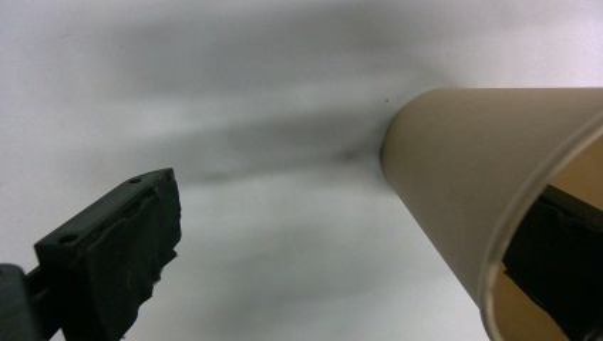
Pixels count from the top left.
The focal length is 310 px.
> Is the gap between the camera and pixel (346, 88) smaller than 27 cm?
yes
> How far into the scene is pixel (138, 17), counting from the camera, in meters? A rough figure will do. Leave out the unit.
0.10
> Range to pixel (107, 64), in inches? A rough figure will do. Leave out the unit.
4
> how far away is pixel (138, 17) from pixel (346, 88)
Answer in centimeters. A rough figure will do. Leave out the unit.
8
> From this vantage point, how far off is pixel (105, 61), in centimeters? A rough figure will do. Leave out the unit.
11
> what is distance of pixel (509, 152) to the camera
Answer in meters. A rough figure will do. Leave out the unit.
0.06
